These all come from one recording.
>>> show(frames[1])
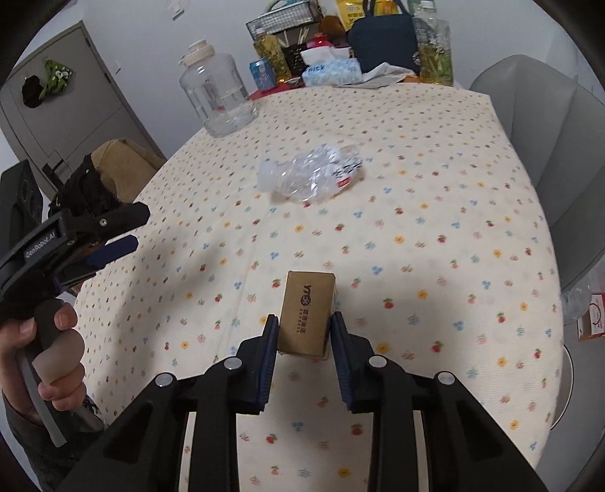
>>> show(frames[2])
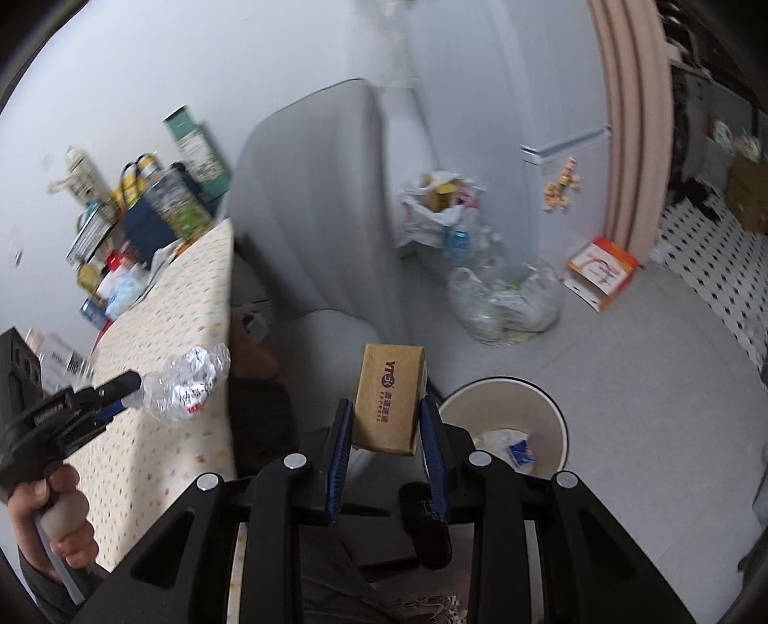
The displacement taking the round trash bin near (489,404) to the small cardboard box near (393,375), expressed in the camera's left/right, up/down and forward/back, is 20.1 centimeters to the left, 12.6 centimeters up and 41.8 centimeters back.
